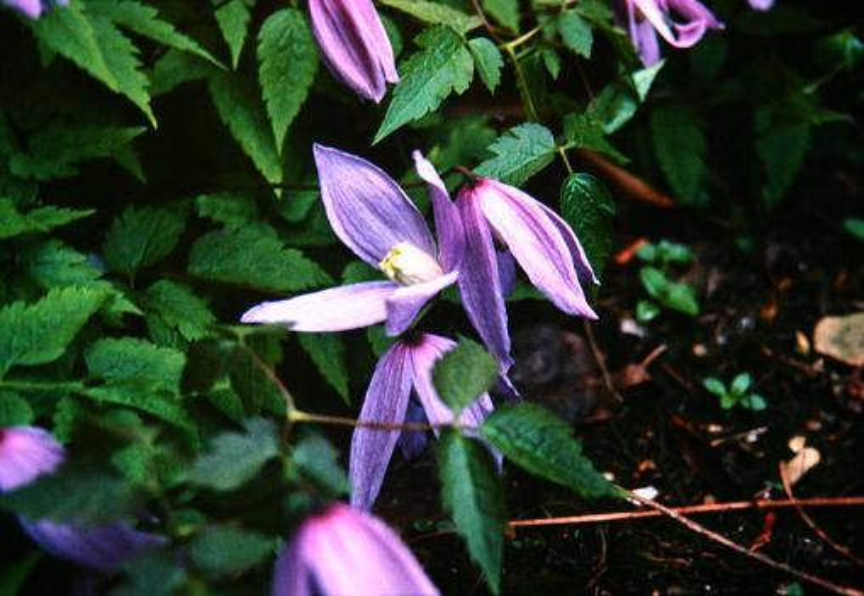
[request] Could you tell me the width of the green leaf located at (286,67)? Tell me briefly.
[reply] Somewhere near 15 millimetres.
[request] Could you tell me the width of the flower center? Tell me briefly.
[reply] Somewhere near 9 millimetres.
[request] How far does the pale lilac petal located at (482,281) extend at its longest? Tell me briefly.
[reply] Maybe 40 millimetres.
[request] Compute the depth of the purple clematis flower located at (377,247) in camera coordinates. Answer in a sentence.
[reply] It's roughly 323 millimetres from the lens.
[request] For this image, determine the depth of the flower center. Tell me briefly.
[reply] 314 millimetres from the camera.
